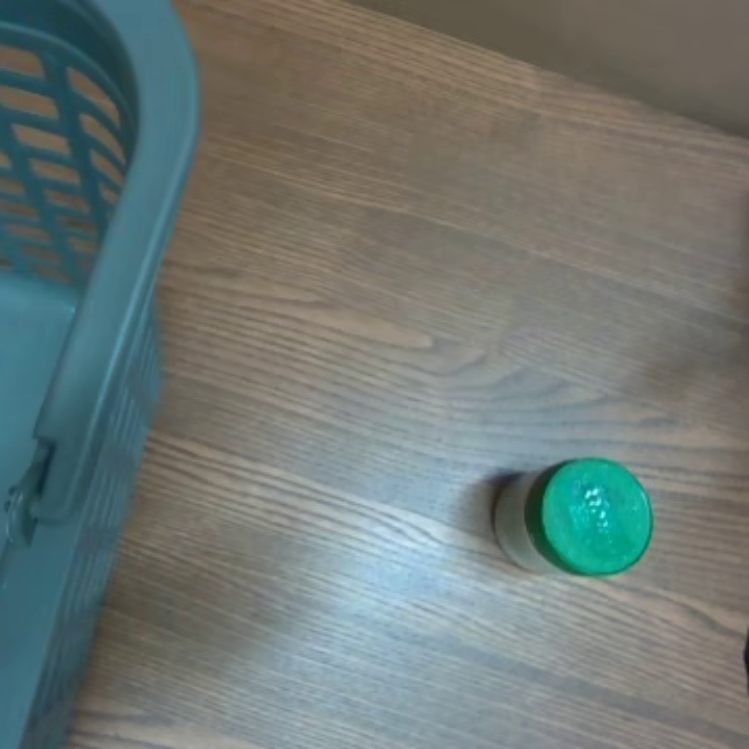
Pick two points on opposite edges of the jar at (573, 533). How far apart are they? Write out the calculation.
Actual size ~ 6.1 cm
Edge pixels: (573, 460), (573, 573)
Size in pixels = 573 - 460 = 113 px
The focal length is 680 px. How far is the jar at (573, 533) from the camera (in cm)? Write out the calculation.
Distance from the camera = focal length * actual size / size in pixels = 680 * 6.1 / 113 = 36.7 cm
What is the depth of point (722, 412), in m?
0.492
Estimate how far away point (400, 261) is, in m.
0.494
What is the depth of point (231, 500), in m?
0.440
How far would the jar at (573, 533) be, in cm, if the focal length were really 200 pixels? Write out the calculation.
Distance from the camera = focal length * actual size / size in pixels = 200 * 6.1 / 113 = 10.8 cm
